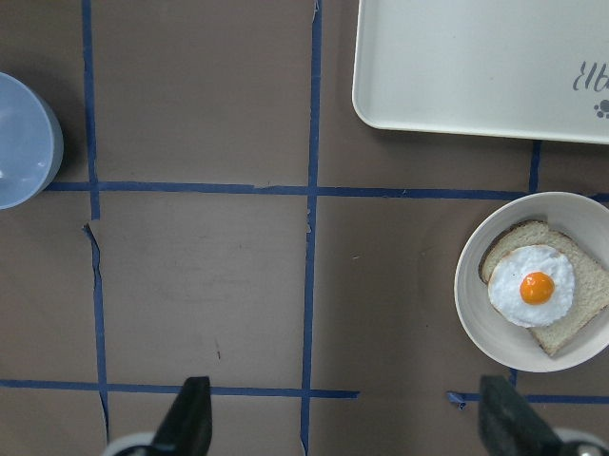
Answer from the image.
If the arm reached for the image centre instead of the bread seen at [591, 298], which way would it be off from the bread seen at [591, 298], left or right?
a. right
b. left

b.

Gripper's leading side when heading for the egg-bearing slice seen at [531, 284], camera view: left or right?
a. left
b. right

b.

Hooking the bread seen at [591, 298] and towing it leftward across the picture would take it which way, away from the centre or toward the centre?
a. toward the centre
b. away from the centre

a.

